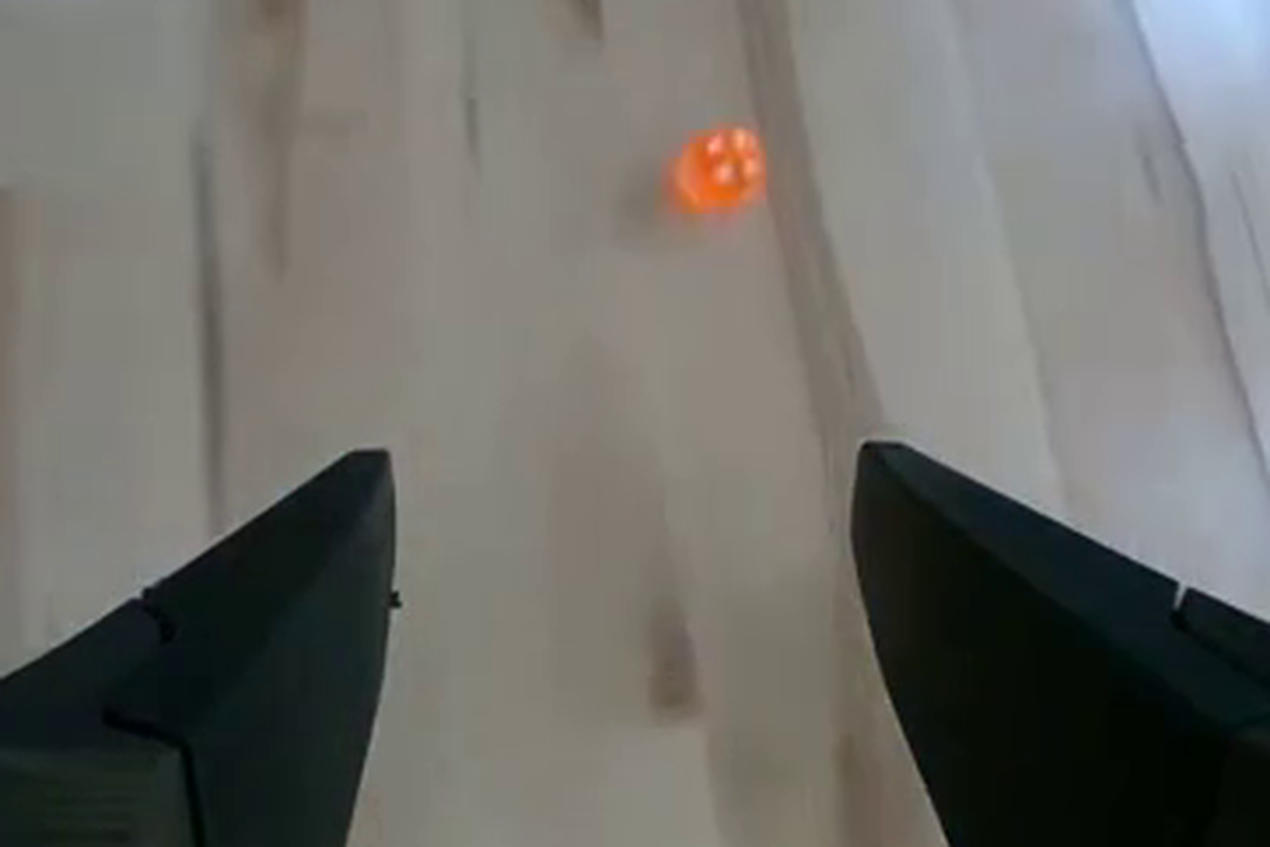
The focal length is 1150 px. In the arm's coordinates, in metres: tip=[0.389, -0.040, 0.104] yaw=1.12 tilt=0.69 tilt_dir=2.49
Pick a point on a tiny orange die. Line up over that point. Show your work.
Tiny orange die: pixel (722, 176)
Where the gripper would land: (502, 599)
Gap right in the picture ≈ 0.046 m
Gap up in the picture ≈ 0.089 m
Picture right, in the arm's axes = (cos(yaw), sin(yaw)) = (cos(1.12), sin(1.12)) = (0.436, 0.900)
Picture up, in the arm's axes = (-sin(yaw), cos(yaw)) = (-0.900, 0.436)
Move = gap right × picture right + gap up × picture up = 0.046 × (0.436, 0.900) + 0.089 × (-0.900, 0.436) = (-0.060, 0.080) m
New position = tip + move = (0.389, -0.040) + (-0.060, 0.080) = (0.329, 0.040) m
Distance to move = √((-0.060)² + 0.080²) = 0.100 m
Lined up before the move (within 0.02 m)? 0.100 ≥ 0.02, so no
